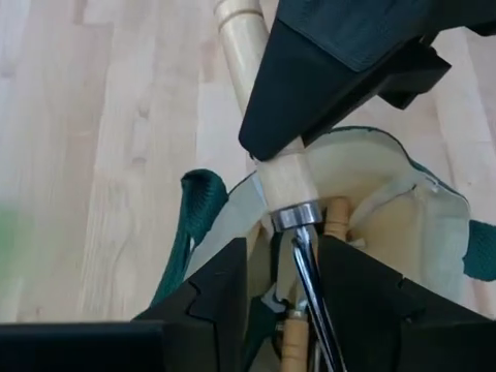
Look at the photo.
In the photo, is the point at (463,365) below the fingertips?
yes
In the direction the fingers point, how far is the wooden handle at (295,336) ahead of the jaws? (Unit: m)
0.08 m
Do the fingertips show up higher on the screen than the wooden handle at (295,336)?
yes
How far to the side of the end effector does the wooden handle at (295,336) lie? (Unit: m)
0.02 m to the right
